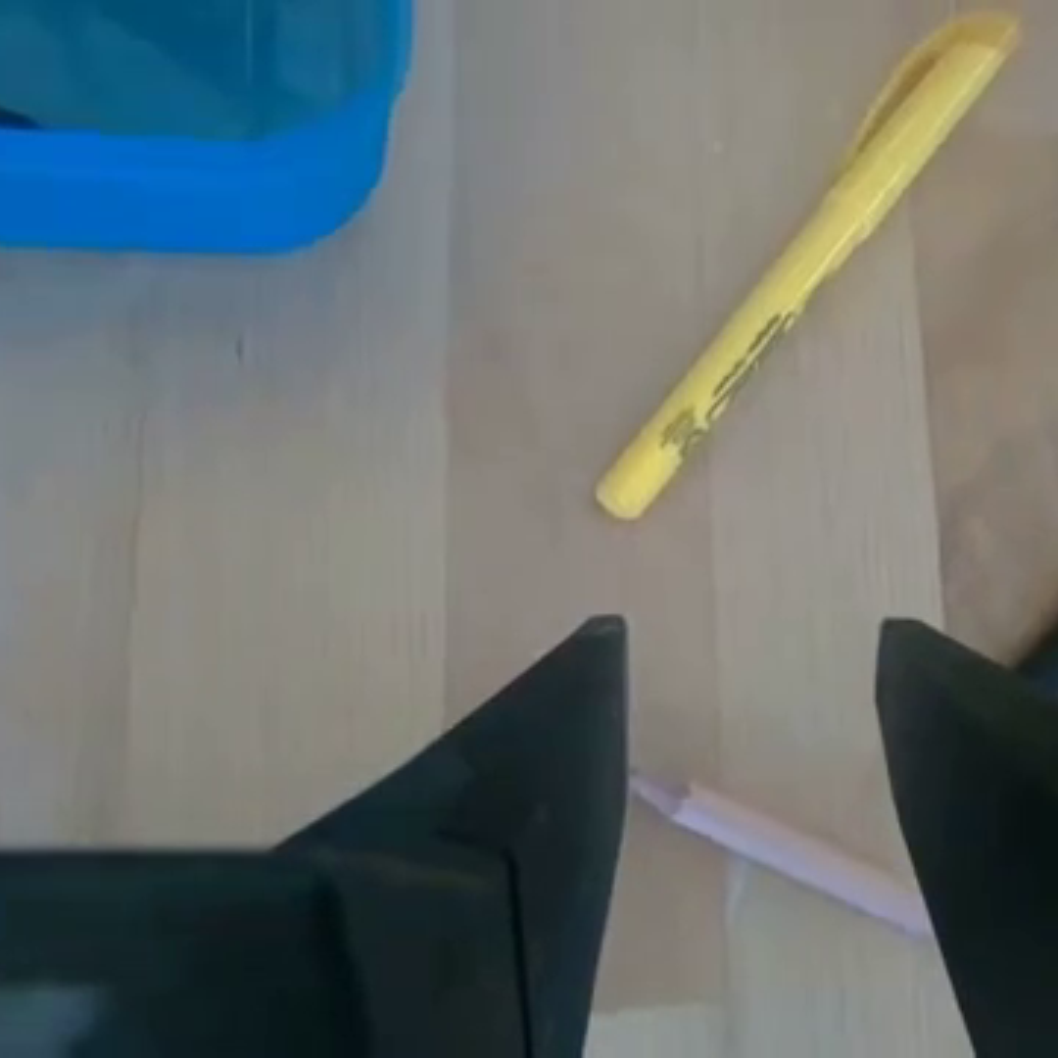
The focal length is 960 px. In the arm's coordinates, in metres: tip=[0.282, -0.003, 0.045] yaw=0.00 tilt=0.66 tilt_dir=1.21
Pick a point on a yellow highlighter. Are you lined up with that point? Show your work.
Yellow highlighter: at (947, 72)
Going straight down, the gripper lands at: (639, 720)
Gap right in the image ≈ 0.060 m
Gap up in the image ≈ 0.130 m
Image right, in the arm's axes = (cos(yaw), sin(yaw)) = (cos(0.00), sin(0.00)) = (1.000, 0.000)
Image up, in the arm's axes = (-sin(yaw), cos(yaw)) = (0.000, 1.000)
Move = gap right × image right + gap up × image up = 0.060 × (1.000, 0.000) + 0.130 × (0.000, 1.000) = (0.060, 0.130) m
Goal = tip + move = (0.282, -0.003) + (0.060, 0.130) = (0.342, 0.127) m
Distance to move = √(0.060² + 0.130²) = 0.143 m
Lined up (within 0.02 m)? 0.143 ≥ 0.02, so no
